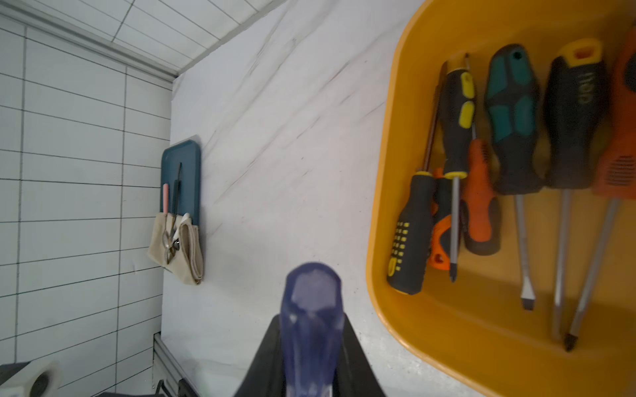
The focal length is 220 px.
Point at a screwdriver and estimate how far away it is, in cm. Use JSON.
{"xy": [411, 239], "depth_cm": 17.7}
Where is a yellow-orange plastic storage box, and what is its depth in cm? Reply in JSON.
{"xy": [464, 326], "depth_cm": 18.1}
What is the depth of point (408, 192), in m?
0.20
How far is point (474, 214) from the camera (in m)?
0.17
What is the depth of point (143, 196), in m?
0.63
